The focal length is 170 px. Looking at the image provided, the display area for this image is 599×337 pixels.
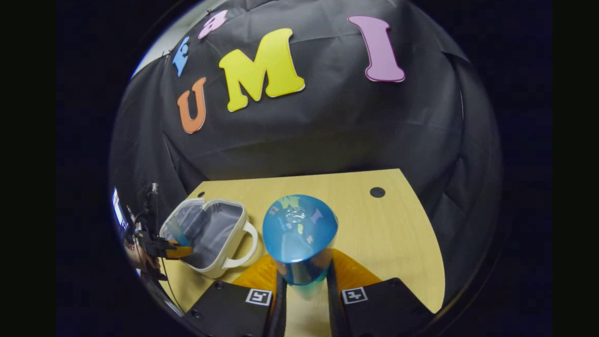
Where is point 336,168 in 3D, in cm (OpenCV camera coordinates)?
(16.0, -0.4, 72.0)

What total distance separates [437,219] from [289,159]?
3.095ft

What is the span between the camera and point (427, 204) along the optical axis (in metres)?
0.739

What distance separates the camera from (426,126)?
539 millimetres

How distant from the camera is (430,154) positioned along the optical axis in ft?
1.941

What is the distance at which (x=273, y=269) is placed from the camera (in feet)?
0.321

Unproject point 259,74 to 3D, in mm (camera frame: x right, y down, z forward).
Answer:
(-158, -430, 566)

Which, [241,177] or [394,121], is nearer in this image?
[394,121]

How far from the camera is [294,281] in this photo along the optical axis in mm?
79

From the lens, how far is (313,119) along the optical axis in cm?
61.8

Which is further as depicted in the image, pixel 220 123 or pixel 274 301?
pixel 220 123

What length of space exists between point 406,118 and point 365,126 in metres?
0.179

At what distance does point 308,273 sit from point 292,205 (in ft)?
0.136

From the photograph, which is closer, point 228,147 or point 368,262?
point 368,262

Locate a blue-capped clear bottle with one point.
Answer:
[299,232]

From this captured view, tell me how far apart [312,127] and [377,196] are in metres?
0.369

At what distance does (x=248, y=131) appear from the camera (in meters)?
0.695

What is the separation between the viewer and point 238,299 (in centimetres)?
5.6
